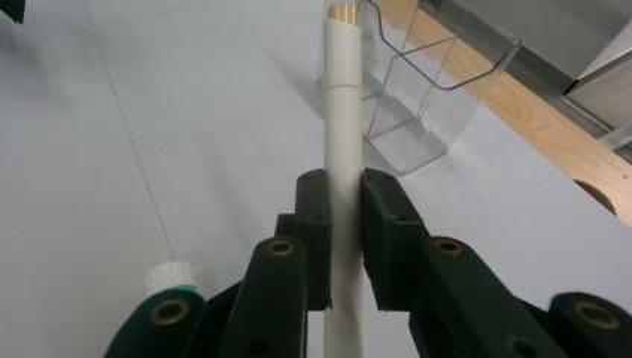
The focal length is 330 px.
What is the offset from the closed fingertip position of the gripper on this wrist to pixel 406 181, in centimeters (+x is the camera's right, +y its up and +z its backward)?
(6.1, 0.4, -13.7)

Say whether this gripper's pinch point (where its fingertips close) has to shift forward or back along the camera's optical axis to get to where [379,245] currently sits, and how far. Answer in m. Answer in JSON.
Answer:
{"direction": "back", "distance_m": 0.033}

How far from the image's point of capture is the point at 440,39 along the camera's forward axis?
231mm

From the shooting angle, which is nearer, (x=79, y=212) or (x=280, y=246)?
(x=280, y=246)

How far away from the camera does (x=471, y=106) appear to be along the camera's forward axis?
218 mm

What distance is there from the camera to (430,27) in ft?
0.772

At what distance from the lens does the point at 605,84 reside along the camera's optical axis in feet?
4.721

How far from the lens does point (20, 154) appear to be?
0.231 metres

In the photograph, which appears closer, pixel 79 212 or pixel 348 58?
pixel 348 58

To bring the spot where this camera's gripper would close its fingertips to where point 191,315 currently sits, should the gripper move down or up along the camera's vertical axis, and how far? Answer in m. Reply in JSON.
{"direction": "down", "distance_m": 0.017}

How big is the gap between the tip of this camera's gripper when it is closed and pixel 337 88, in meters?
0.038

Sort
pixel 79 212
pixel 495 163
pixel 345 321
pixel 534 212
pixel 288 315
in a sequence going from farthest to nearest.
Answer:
pixel 495 163, pixel 534 212, pixel 79 212, pixel 345 321, pixel 288 315

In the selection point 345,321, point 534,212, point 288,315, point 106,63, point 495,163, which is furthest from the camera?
point 106,63

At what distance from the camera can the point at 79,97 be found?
0.878 ft

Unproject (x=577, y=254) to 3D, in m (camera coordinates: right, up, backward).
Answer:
(0.185, -0.054, -0.227)

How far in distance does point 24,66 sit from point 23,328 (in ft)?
0.764

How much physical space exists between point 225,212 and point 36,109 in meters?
0.183

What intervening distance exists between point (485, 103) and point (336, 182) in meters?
0.318

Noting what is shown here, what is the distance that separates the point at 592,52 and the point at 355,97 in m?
1.626

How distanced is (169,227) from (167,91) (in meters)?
0.133

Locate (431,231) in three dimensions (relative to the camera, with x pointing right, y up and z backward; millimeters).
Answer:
(81, -37, -226)

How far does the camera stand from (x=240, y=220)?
0.218 meters

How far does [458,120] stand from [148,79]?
0.855 ft

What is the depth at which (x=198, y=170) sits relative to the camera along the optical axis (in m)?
0.237

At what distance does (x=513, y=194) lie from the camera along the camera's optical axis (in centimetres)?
25.2

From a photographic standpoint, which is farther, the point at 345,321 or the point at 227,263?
the point at 227,263

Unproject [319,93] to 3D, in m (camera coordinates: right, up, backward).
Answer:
(0.004, 0.078, -0.298)
